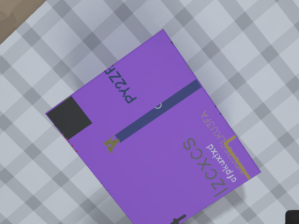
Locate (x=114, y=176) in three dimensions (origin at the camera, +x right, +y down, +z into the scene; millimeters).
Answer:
(-23, 42, 208)

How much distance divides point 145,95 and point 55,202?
0.556 feet

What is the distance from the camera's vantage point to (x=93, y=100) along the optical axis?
0.20 meters

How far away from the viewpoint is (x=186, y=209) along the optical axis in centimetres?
21.2

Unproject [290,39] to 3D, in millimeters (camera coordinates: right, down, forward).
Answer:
(120, -62, 266)

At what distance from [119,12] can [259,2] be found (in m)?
0.12

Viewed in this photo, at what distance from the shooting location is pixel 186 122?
198 mm

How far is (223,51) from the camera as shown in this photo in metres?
0.27

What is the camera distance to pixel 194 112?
19.7cm

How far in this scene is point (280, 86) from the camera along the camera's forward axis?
27.5 cm

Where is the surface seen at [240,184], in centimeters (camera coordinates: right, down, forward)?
(5.9, 4.7, 20.6)

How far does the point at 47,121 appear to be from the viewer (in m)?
0.29

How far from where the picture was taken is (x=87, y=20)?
268 mm

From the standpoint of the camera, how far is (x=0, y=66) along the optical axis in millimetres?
279
